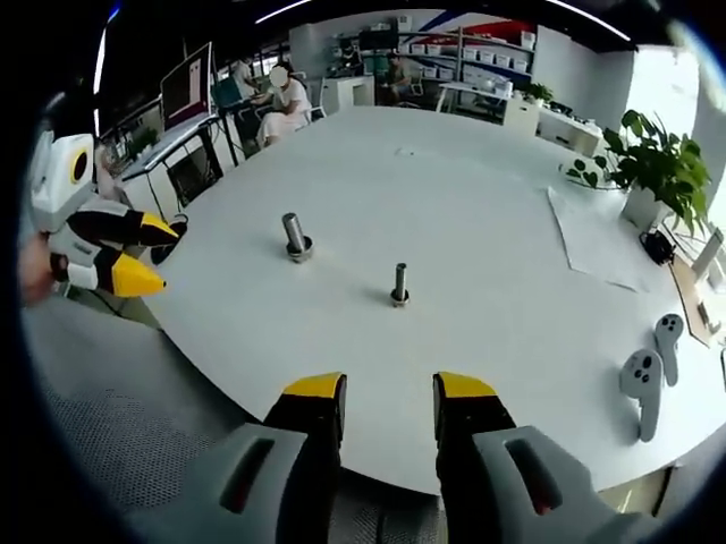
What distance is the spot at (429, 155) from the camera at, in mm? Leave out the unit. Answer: 536
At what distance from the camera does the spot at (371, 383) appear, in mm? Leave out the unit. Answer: 209
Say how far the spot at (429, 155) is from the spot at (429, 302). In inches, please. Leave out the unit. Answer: 16.7
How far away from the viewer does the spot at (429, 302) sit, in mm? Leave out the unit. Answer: 267
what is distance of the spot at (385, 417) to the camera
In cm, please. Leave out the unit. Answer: 18.7
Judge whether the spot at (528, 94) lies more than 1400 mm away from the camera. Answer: yes
